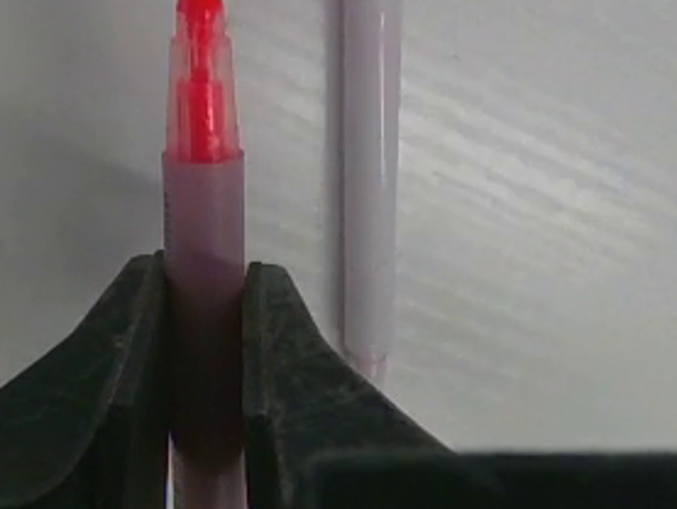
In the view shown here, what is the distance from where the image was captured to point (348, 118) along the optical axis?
170mm

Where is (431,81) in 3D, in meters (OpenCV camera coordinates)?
(0.017, -0.031, 0.175)

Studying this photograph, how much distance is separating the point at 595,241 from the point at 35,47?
0.375 ft

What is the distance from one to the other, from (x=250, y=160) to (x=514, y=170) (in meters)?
0.052

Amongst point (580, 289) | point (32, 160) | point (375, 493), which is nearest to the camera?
point (375, 493)

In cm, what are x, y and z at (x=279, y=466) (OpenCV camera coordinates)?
(-0.5, 1.6, 7.4)

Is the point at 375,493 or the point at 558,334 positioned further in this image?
the point at 558,334

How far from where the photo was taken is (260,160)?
16.8 centimetres

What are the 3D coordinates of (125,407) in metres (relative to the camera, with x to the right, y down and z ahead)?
(-0.020, 0.014, 0.088)

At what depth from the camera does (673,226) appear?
0.201 metres

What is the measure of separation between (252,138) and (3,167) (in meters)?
0.043

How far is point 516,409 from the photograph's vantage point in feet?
0.664

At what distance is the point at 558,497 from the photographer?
0.035 meters

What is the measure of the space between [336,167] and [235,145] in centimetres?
4.7

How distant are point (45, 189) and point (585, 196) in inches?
4.08

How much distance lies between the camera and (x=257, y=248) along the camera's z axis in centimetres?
17.3

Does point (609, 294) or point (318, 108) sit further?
point (609, 294)

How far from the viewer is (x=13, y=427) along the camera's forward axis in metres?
0.081

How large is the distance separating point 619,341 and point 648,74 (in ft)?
0.181

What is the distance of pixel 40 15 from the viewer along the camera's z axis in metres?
0.148

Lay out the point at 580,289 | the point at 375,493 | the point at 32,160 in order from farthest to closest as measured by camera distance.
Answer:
the point at 580,289, the point at 32,160, the point at 375,493

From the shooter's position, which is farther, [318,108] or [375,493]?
[318,108]

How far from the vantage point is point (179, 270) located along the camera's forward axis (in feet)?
0.427
